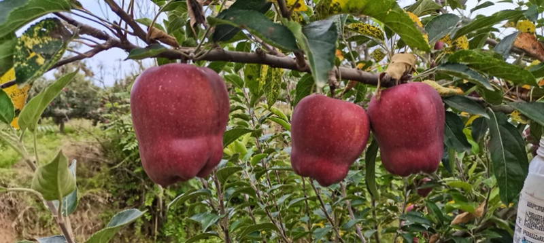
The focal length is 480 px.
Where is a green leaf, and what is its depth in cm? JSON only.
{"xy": [507, 157], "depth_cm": 47.4}
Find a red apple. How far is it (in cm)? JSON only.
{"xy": [179, 121], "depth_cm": 37.1}
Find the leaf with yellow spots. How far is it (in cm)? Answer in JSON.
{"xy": [39, 49], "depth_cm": 33.5}
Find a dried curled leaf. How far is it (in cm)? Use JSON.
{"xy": [444, 89], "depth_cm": 45.2}
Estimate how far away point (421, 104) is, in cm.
40.9
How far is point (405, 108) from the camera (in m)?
0.41
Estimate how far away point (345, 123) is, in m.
0.41
